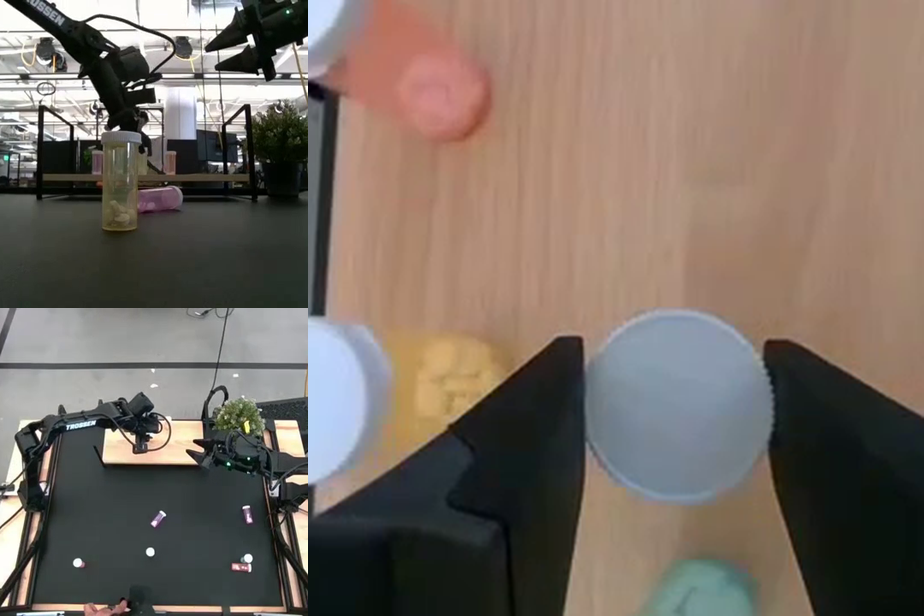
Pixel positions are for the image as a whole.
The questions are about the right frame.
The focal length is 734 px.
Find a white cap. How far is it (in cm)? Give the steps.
Position in the image: (677, 488)
Edges: (679, 310), (679, 501)
Apparent size = 501 - 310 = 191 px
Physical size ≈ 2.6 cm
Distance = focal length * physical size / apparent size = 734 * 2.6 / 191 = 10.0 cm
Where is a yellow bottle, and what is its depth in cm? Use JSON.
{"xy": [309, 400], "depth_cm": 11.4}
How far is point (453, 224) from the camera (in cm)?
17.6
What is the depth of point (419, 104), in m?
0.16
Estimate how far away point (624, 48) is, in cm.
17.1
